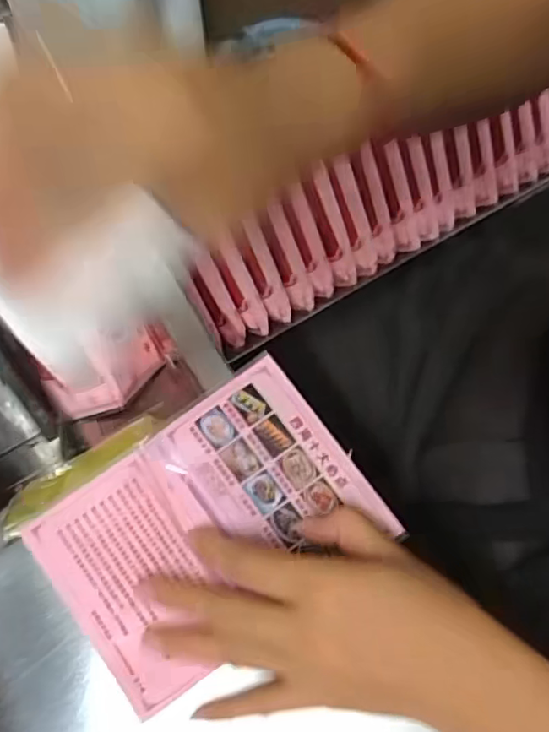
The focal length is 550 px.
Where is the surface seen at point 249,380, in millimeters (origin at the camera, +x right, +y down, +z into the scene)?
(-14, 16, 302)

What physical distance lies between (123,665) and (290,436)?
0.470 feet

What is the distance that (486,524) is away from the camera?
1.142 ft

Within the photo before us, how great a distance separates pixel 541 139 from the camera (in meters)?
0.490

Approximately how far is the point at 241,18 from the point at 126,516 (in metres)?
1.057

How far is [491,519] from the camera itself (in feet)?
1.139

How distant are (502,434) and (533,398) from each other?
0.035 meters

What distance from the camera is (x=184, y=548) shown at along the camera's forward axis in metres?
0.264

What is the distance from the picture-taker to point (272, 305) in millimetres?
433

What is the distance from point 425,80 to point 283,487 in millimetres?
196

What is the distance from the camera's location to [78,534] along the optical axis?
0.271 m

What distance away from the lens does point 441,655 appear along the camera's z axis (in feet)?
0.667

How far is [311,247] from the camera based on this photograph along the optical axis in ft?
1.431

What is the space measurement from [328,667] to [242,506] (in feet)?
0.307

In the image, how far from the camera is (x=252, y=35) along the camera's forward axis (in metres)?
1.061

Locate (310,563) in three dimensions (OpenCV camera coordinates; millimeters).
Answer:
(15, 90, 226)

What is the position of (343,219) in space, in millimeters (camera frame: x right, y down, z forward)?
(49, -90, 439)
